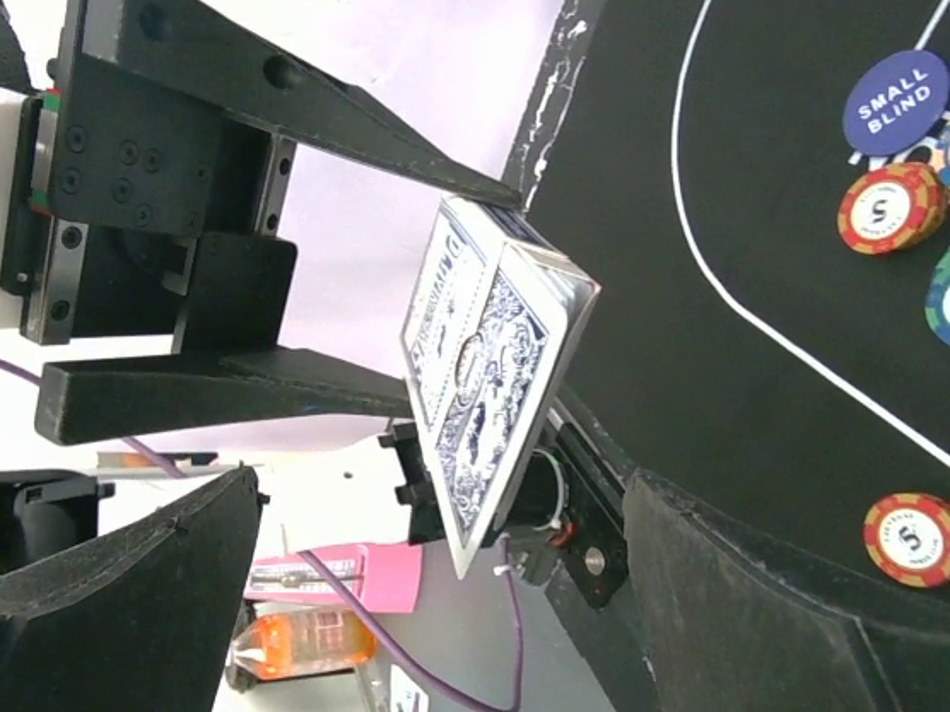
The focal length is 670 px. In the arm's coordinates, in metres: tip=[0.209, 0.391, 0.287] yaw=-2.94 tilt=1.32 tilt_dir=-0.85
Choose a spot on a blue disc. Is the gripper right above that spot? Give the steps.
Blue disc: at (897, 101)
Going straight down, the gripper lands at: (467, 483)
Offset right in the image ≈ -0.029 m (measured parallel to the ground, though from here the point appears right of the landing spot)
Offset up in the image ≈ 0.181 m
Image right, in the arm's axes = (cos(yaw), sin(yaw)) = (cos(-2.94), sin(-2.94)) = (-0.980, -0.200)
Image up, in the arm's axes = (-sin(yaw), cos(yaw)) = (0.200, -0.980)
Move = offset right * image right + offset up * image up = -0.029 * (-0.980, -0.200) + 0.181 * (0.200, -0.980) = (0.065, -0.172) m
Goal = tip + move = (0.209, 0.391) + (0.065, -0.172) = (0.274, 0.219) m
Length of the move = sqrt(0.065^2 + (-0.172)^2) = 0.184 m
Lined up (within 0.02 m)? 0.184 >= 0.02, so no
